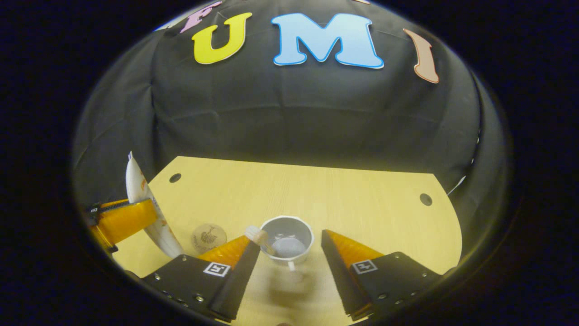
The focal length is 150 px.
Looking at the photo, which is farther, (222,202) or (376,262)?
(222,202)

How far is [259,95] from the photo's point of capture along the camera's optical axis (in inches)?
18.71

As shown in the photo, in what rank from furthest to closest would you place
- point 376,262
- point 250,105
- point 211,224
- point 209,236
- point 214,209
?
point 250,105
point 214,209
point 211,224
point 209,236
point 376,262

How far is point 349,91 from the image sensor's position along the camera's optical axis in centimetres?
40.0

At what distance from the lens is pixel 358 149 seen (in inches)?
20.84

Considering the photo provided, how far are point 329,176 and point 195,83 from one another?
28.97 inches

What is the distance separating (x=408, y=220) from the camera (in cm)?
25.6

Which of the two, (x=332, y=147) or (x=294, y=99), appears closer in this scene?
(x=294, y=99)

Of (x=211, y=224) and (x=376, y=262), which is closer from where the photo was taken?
(x=376, y=262)

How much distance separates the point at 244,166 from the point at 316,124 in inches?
12.05

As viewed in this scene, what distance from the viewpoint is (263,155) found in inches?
25.06

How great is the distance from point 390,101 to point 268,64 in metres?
0.46

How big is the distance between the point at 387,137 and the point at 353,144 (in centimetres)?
15.1

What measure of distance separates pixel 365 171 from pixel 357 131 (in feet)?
0.57

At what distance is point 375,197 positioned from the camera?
0.34 metres

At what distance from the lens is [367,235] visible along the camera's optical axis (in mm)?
251

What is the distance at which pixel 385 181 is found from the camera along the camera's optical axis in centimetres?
38.5

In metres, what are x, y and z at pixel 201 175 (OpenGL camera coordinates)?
(-0.301, -0.033, -0.427)

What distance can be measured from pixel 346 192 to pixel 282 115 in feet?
1.23

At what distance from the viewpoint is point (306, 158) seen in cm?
60.3

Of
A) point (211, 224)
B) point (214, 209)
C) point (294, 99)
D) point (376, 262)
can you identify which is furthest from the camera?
point (294, 99)

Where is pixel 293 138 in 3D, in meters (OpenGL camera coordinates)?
(0.012, 0.125, -0.561)

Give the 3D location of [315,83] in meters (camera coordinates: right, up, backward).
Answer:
(0.082, 0.318, -0.413)
